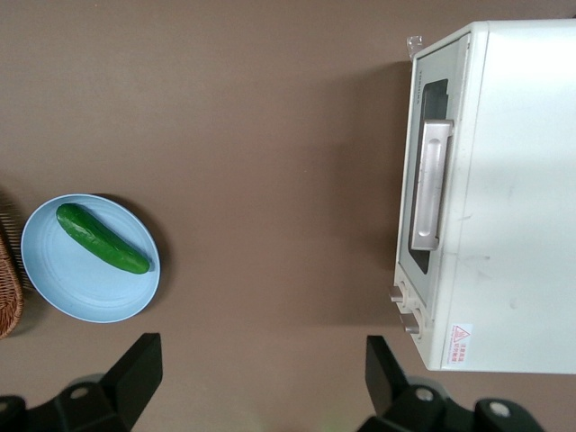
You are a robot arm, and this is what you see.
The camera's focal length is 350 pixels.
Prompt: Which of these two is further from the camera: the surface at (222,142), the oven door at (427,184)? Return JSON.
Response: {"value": "surface at (222,142)"}

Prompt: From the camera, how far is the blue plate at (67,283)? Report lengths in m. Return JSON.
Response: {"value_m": 0.593}

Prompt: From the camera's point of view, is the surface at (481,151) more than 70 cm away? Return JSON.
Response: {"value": false}

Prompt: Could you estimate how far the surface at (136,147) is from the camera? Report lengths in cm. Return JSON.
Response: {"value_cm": 53.1}

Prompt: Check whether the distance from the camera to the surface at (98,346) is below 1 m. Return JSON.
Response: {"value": true}

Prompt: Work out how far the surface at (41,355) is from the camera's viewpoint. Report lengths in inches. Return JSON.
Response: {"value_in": 25.4}

